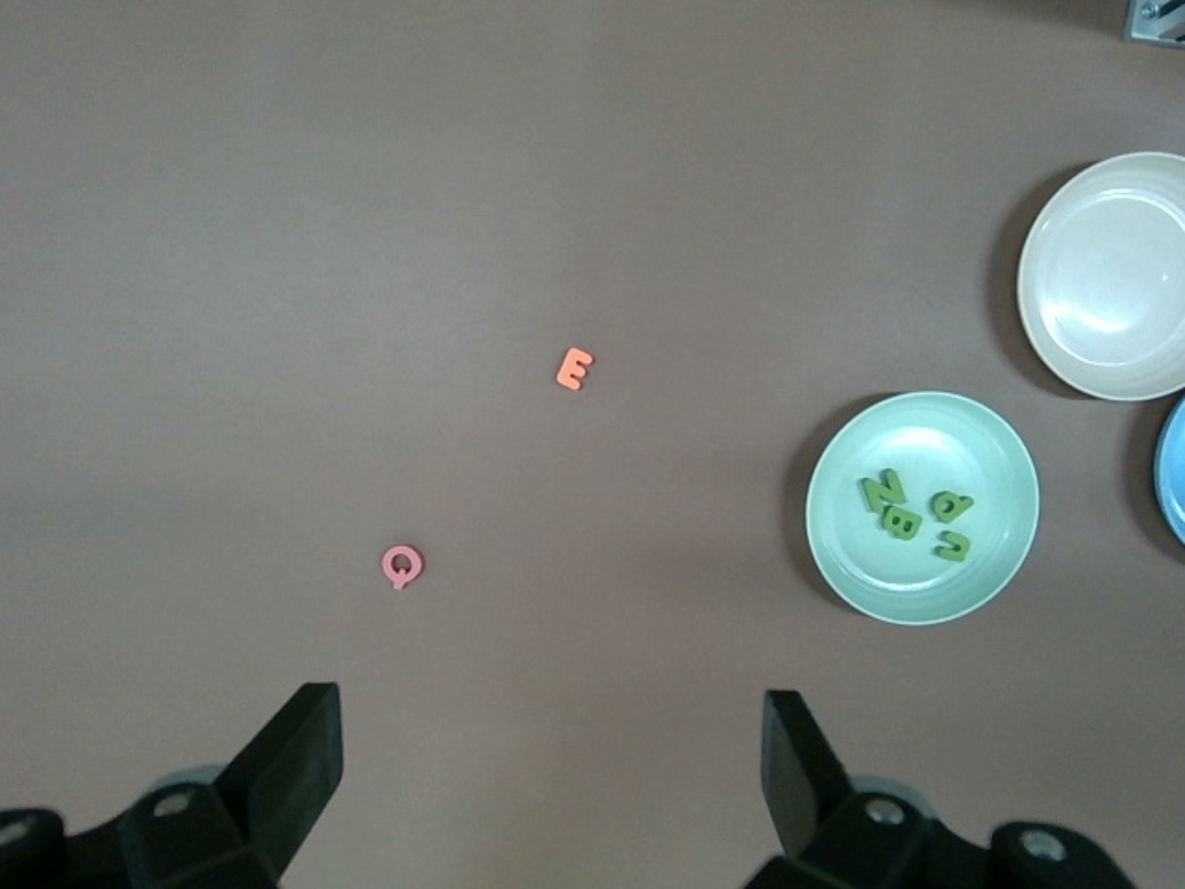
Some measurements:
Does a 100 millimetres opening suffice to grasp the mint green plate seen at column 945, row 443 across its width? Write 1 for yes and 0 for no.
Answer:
0
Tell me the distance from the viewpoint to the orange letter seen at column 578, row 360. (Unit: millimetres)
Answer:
About 596 millimetres
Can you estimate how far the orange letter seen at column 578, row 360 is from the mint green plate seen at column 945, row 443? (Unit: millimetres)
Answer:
About 322 millimetres
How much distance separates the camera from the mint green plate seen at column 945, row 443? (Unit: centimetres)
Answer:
About 61.3 centimetres
